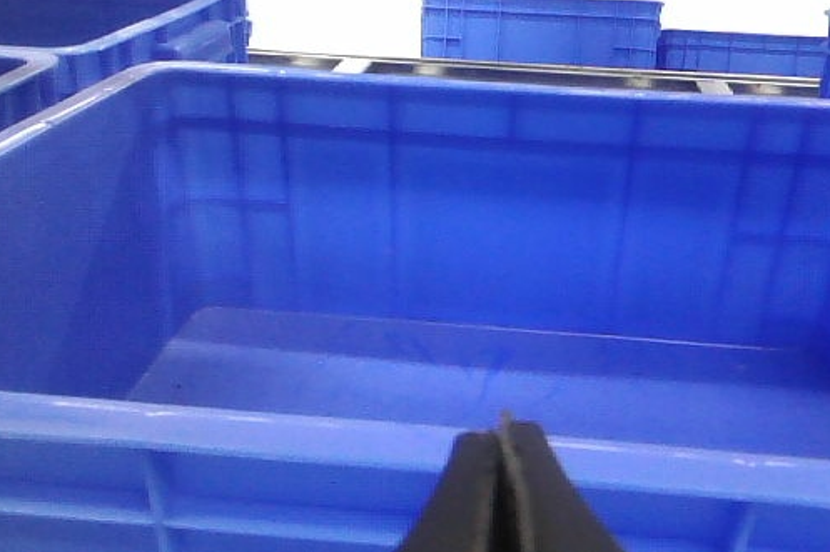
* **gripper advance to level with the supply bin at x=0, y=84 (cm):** 33
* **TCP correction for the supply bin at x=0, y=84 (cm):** 25 to the left / 1 up
